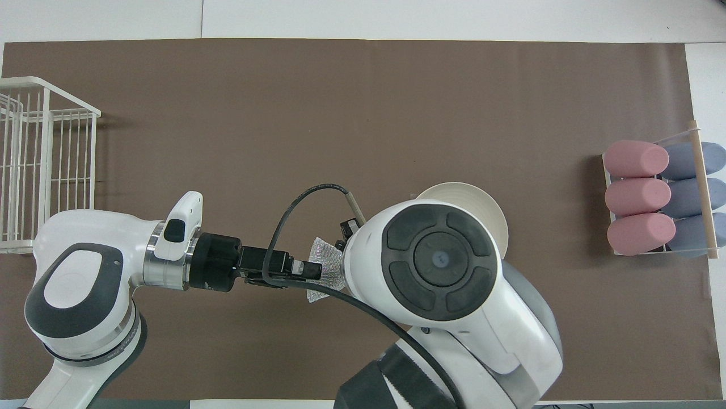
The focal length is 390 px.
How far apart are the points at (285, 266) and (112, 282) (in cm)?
19.1
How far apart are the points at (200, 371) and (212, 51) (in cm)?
70.1
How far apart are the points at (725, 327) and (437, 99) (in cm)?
78.1
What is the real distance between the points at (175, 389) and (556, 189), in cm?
91.9
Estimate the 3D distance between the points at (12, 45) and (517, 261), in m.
1.268
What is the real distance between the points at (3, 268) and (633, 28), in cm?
152.3
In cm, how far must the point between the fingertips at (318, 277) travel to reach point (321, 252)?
3.5
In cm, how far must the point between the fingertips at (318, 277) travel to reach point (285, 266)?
8.5
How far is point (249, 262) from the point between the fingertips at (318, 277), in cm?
11.3
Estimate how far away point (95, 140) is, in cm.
85.8
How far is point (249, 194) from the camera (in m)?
0.864
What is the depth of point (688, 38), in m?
0.904
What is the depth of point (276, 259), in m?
0.502
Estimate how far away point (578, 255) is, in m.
0.844
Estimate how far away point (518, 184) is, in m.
0.861
